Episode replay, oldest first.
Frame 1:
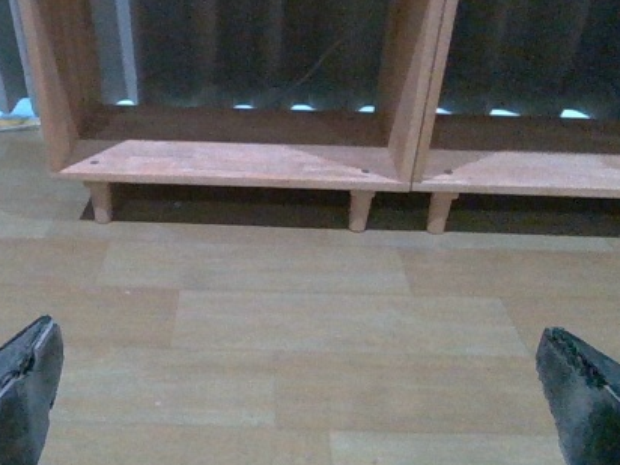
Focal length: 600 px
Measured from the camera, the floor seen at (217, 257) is nine hundred eighty millimetres away.
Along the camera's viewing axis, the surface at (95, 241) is nine hundred eighty-nine millimetres out.
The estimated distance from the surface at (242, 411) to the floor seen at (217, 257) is three hundred thirteen millimetres.
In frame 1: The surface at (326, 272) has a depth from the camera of nine hundred sixty-nine millimetres.
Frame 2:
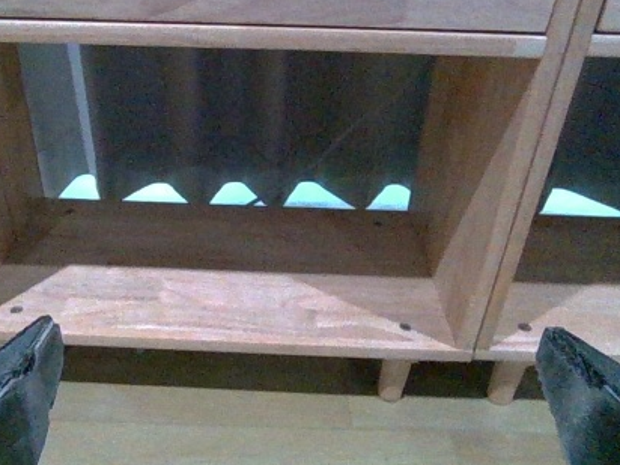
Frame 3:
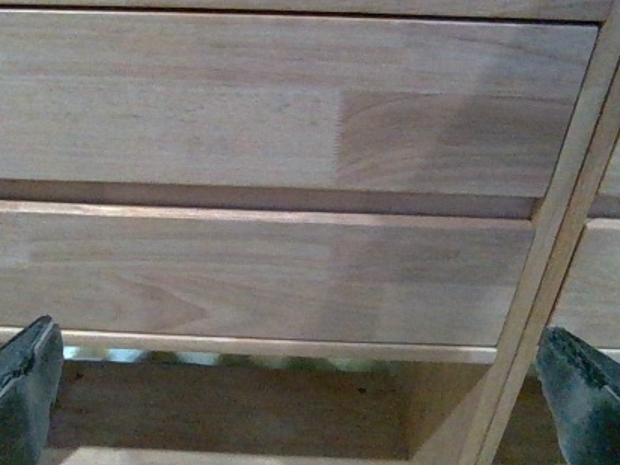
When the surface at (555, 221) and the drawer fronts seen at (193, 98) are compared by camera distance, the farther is the surface at (555, 221).
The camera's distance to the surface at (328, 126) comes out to four hundred thirty-four millimetres.
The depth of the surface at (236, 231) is four hundred eighty millimetres.
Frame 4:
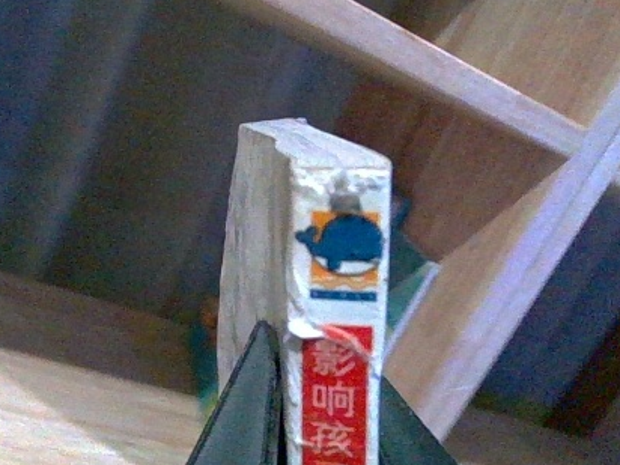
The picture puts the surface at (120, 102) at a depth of six hundred fifteen millimetres.
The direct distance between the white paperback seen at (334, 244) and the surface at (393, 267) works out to three hundred sixty-three millimetres.
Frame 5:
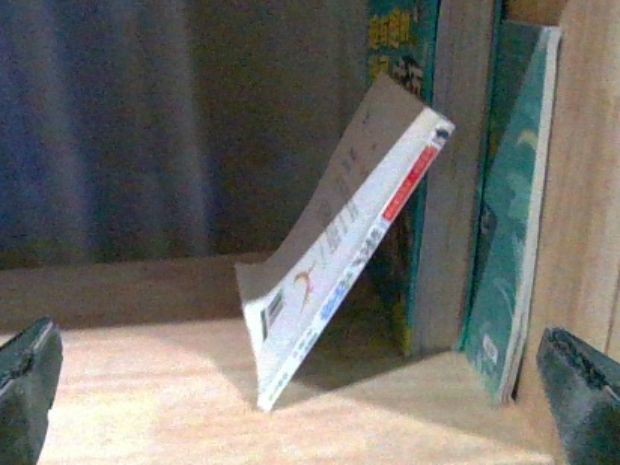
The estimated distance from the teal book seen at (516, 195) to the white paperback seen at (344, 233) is one hundred one millimetres.
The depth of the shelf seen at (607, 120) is two hundred seventy-five millimetres.
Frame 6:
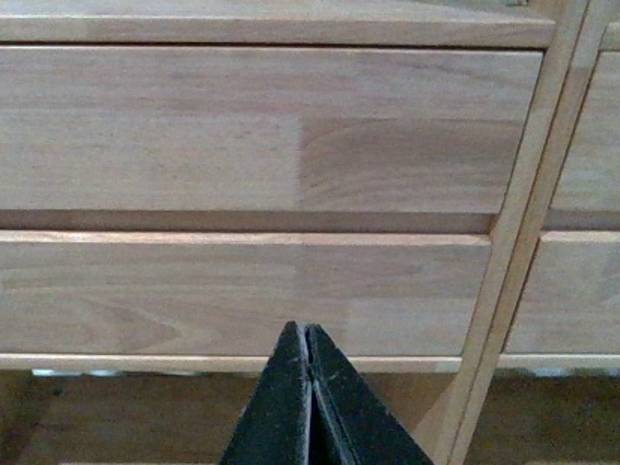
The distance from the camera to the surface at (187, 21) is three hundred eighty-seven millimetres.
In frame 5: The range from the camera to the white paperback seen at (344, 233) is three hundred seventy-six millimetres.
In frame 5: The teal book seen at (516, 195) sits three hundred forty-eight millimetres from the camera.
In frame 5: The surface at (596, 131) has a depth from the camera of two hundred eighty-two millimetres.
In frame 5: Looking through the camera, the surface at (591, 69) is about two hundred eighty millimetres away.
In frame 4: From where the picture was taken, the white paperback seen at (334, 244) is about seventy millimetres away.
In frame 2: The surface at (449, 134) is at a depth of six hundred eighty-six millimetres.
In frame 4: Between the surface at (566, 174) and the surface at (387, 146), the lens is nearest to the surface at (566, 174).
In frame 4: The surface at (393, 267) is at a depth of four hundred twenty-eight millimetres.
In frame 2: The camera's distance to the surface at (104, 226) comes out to eight hundred six millimetres.
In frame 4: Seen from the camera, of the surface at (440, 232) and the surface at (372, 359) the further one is the surface at (440, 232).
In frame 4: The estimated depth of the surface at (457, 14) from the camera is four hundred seventy-two millimetres.
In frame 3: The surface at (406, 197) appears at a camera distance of four hundred eighty millimetres.
